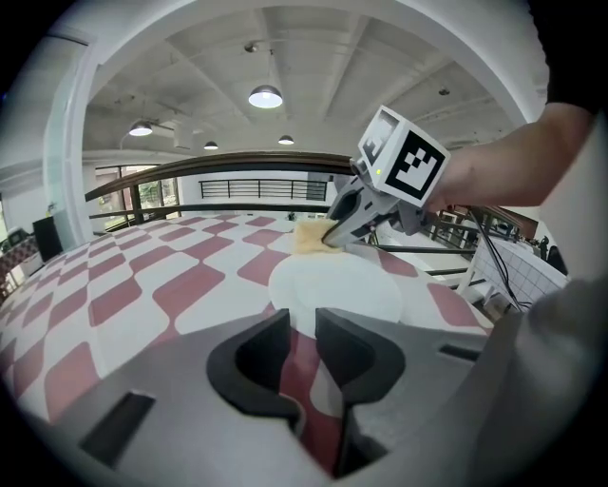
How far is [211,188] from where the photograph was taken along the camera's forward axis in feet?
18.112

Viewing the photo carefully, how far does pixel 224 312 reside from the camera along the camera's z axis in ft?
0.403

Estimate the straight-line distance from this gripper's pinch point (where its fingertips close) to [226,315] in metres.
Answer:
0.082

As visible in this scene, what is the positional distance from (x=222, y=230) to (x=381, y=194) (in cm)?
32.8

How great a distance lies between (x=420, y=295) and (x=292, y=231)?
27.3 cm

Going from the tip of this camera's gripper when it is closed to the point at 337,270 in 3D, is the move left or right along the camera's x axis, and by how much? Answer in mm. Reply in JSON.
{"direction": "right", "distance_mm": 43}

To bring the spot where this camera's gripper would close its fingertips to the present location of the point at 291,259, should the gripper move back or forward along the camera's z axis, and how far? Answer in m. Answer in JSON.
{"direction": "forward", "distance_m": 0.098}

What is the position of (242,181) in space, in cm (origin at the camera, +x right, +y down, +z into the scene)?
(-246.8, -255.7, 561.9)

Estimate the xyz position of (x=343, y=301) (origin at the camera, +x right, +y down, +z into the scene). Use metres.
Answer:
(0.048, 0.068, 0.150)

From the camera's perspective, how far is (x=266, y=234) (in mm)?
312

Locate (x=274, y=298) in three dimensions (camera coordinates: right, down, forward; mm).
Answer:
(-28, 61, 145)

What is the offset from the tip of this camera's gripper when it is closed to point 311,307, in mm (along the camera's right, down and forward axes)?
(3, 16, 32)

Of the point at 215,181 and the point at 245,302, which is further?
the point at 215,181

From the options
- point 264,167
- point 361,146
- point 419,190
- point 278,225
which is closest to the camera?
point 419,190

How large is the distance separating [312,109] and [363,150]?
18.077 ft

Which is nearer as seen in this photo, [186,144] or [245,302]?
[245,302]

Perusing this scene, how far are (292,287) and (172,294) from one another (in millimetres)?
143

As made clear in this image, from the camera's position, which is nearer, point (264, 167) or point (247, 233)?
point (247, 233)

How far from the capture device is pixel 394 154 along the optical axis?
0.321 ft

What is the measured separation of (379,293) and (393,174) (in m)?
0.133

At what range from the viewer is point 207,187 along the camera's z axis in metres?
5.495

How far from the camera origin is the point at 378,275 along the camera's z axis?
182mm

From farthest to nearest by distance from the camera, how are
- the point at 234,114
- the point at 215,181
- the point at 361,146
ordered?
the point at 215,181 → the point at 234,114 → the point at 361,146

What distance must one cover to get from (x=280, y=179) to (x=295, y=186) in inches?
27.77

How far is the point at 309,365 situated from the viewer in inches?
3.41

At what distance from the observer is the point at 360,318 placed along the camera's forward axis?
0.287 feet

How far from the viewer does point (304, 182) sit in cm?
567.9
